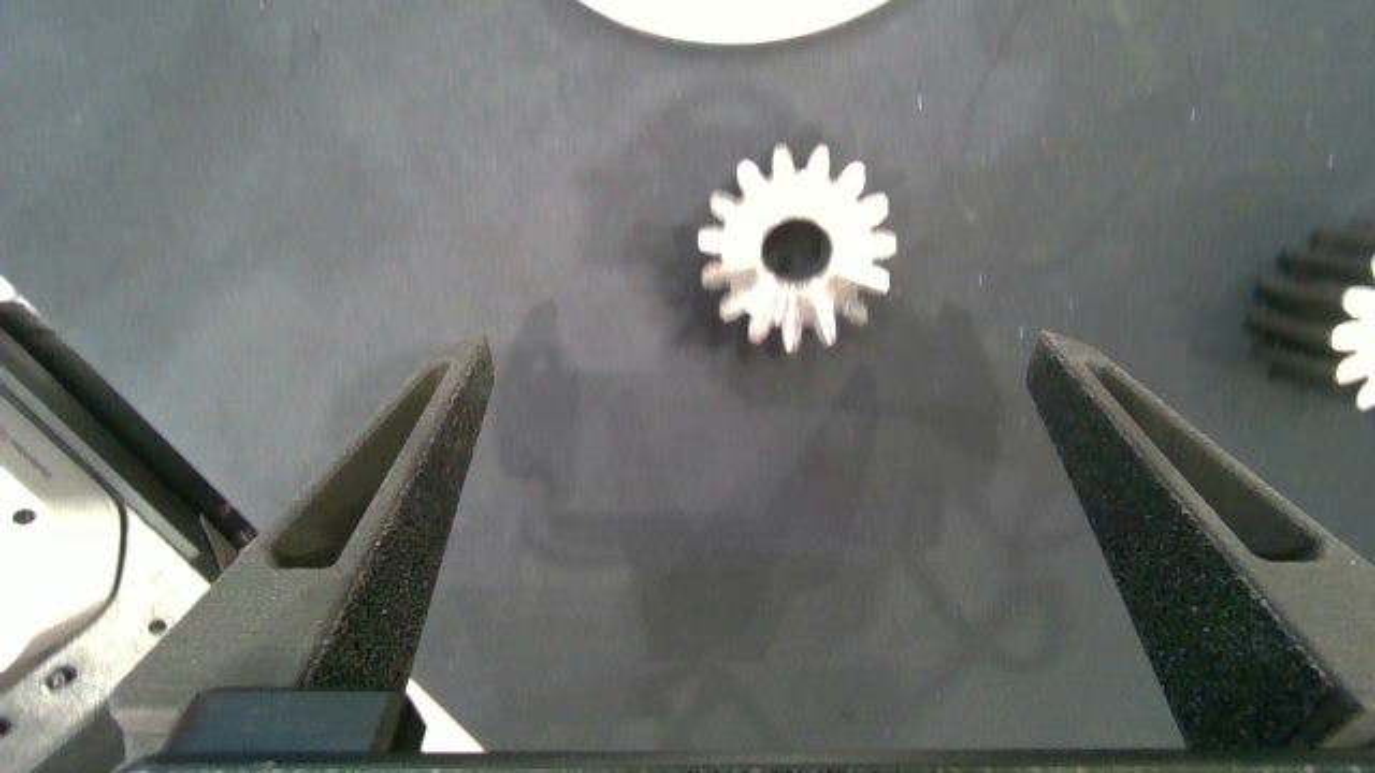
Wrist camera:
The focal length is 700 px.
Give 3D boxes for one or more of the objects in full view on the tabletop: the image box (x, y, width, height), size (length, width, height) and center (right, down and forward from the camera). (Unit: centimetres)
silver metal gear: [698, 144, 198, 208], [4.1, 4.0, 2.5], [2.4, -3.2, 15.9] cm

